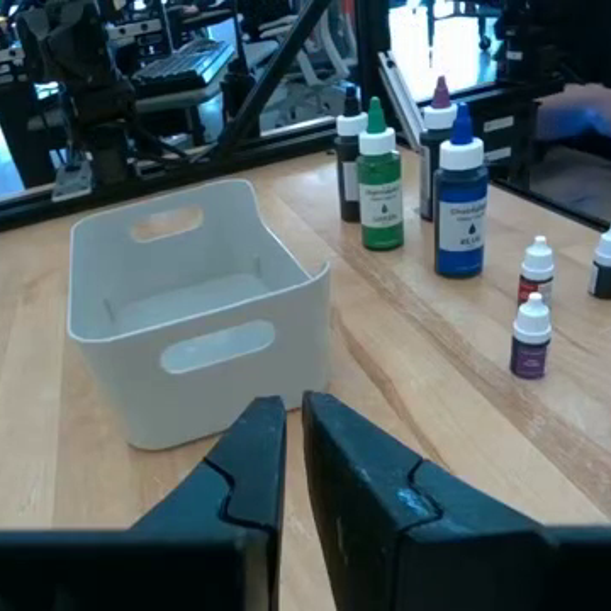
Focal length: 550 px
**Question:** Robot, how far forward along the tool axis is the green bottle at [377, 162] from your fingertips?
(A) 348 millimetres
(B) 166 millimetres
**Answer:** (A)

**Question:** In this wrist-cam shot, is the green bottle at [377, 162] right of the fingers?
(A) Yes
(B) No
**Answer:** (A)

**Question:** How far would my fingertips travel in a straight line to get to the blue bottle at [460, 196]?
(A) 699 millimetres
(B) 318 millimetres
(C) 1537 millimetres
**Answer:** (B)

